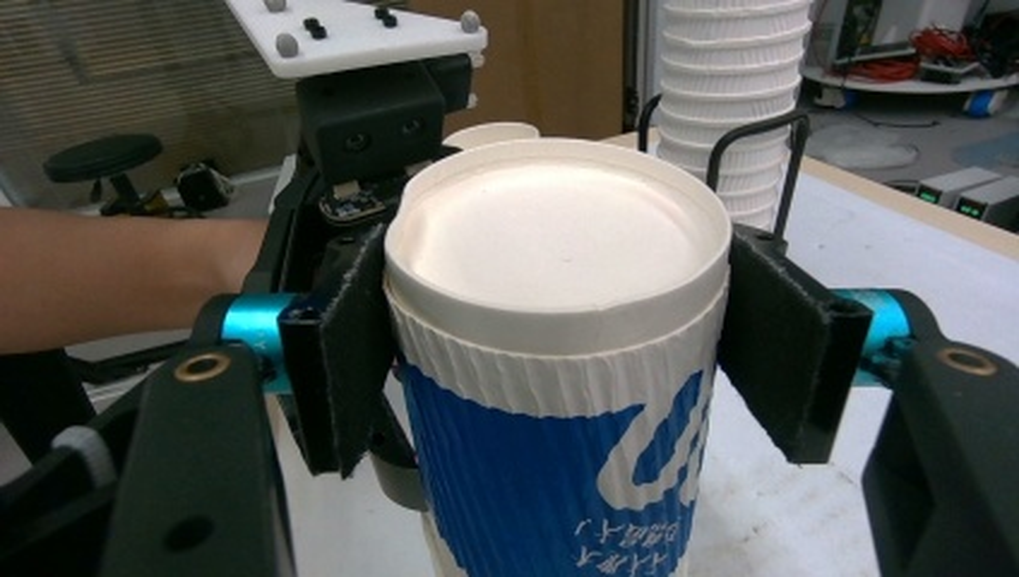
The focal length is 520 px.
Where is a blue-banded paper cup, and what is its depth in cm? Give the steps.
Position in the image: (556, 241)
Edges: (402, 358), (712, 358)
Apparent size = 712 - 402 = 310 px
Physical size ~ 5.2 cm
Depth = focal length * physical size / apparent size = 520 * 5.2 / 310 = 8.7 cm
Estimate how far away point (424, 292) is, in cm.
7.8
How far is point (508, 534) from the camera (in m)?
0.090
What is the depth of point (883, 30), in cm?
242.3
